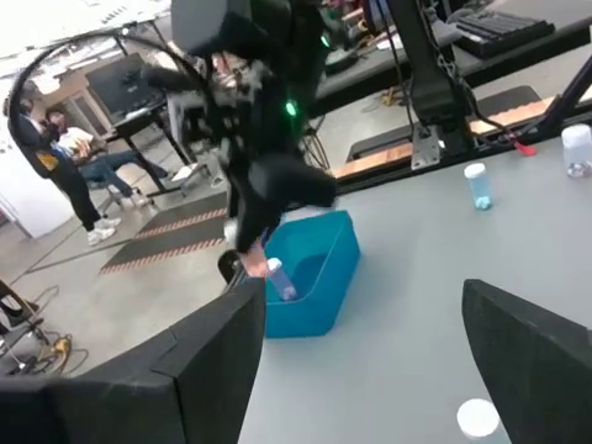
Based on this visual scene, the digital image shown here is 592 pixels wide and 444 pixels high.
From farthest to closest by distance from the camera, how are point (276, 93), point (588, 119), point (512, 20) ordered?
1. point (512, 20)
2. point (588, 119)
3. point (276, 93)

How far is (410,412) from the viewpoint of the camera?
0.364 metres

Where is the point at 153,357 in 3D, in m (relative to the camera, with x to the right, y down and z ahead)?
(-0.023, 0.022, 0.065)

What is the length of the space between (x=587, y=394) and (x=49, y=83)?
15.953 feet

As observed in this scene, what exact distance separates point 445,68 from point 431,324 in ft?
1.293

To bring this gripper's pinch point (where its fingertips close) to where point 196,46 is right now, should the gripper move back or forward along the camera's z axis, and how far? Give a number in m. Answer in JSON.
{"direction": "forward", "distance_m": 0.182}

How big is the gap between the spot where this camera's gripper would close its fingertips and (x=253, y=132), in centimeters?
23.8

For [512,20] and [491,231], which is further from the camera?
[512,20]

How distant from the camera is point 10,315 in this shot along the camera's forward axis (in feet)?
11.098

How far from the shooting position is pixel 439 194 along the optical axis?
62.4 centimetres

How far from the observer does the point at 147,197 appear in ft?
15.913

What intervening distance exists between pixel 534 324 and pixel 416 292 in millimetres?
423

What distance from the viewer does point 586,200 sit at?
0.459 meters

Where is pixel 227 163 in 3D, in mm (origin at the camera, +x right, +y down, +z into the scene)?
(-55, -48, 332)

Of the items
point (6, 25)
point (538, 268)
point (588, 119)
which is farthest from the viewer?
point (6, 25)

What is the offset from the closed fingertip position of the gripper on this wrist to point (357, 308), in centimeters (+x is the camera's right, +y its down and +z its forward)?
(6.0, 9.1, 39.7)

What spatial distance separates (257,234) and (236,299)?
283mm

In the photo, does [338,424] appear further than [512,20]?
No

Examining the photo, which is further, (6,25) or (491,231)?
(6,25)

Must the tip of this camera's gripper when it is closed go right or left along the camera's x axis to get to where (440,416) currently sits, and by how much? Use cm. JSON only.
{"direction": "right", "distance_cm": 11.1}

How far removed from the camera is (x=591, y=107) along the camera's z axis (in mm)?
580

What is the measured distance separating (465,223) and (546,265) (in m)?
0.137

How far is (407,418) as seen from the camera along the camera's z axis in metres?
0.361

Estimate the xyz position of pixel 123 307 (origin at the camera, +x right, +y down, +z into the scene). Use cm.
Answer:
(-119.7, 60.2, 289.1)

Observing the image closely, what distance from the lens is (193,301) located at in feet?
8.295

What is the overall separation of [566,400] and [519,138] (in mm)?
648

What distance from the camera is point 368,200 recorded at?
0.720m
